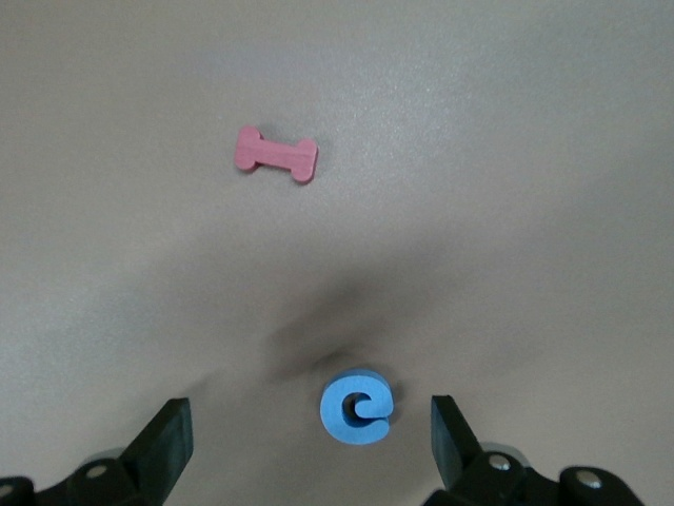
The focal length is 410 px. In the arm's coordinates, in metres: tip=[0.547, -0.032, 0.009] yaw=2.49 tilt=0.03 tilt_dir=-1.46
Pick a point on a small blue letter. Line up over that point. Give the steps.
Small blue letter: pixel (365, 427)
Where the gripper would land: (315, 386)
Error right in the picture ≈ 0.022 m
Error up in the picture ≈ -0.015 m
Picture right, in the arm's axes = (cos(yaw), sin(yaw)) = (cos(2.49), sin(2.49)) = (-0.795, 0.606)
Picture up, in the arm's axes = (-sin(yaw), cos(yaw)) = (-0.606, -0.795)
Move = error right × picture right + error up × picture up = 0.022 × (-0.795, 0.606) + (-0.015) × (-0.606, -0.795) = (-0.008, 0.025) m
New position = tip + move = (0.547, -0.032) + (-0.008, 0.025) = (0.539, -0.007) m
Length of the move = √((-0.008)² + 0.025²) = 0.026 m
Lined up already (within 0.02 m)? 0.026 ≥ 0.02, so no
